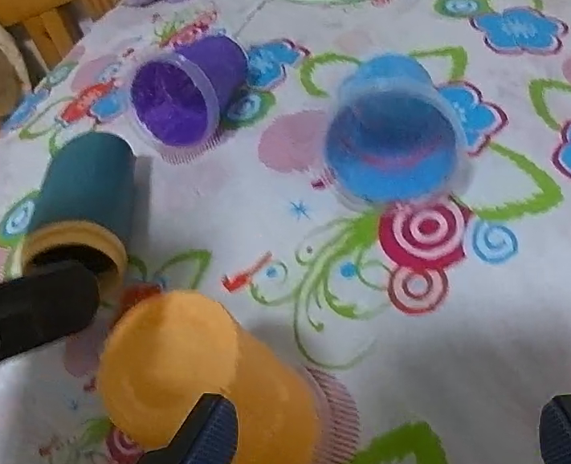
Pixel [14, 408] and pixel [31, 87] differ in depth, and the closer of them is pixel [14, 408].
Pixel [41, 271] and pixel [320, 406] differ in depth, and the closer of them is pixel [41, 271].
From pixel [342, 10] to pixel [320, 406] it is 38.0 centimetres.
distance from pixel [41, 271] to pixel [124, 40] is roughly 50.7 centimetres
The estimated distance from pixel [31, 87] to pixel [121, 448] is 86.4 centimetres.
